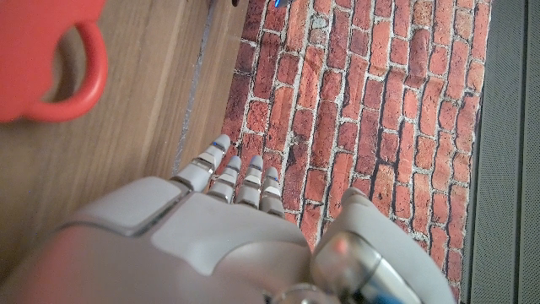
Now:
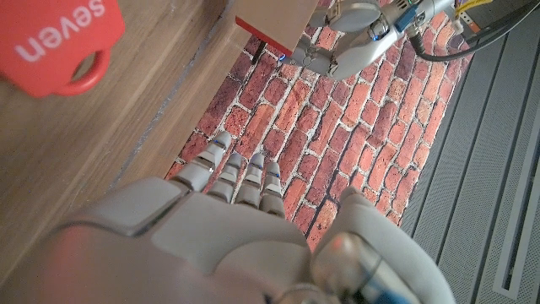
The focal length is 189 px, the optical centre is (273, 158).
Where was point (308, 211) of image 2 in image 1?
[362, 184]
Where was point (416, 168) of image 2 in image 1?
[473, 93]
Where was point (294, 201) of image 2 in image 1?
[344, 178]
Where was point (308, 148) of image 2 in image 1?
[341, 116]
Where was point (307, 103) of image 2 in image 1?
[326, 68]
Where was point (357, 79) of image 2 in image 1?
[373, 20]
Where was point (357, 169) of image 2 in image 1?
[403, 119]
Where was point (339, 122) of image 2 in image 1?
[367, 74]
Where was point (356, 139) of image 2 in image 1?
[392, 87]
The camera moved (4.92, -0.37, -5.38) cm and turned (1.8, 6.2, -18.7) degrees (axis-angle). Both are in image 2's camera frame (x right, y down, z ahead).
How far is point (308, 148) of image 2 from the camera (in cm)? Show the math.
Match in image 1: (341, 116)
Lens distortion: small
Without the rotation = (341, 116) rotated by (-1.8, -6.2, 18.7) degrees = (327, 143)
Shift in x = 327 − 308 = 19 px
Pixels from centre = 327 − 273 = 54 px
Depth = (focal length × move right − pixels from centre × move ahead) / shift = (189 × 4.92 − 54 × (-5.38)) / 19 = (929.88 − (-290.52)) / 19 = 1220.4 / 19 = 64.2 cm
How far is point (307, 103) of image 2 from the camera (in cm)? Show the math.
Match in image 1: (326, 68)
Lens distortion: small, but non-square pixels can throw off triangulation
Estimated depth ≈ 65.3 cm
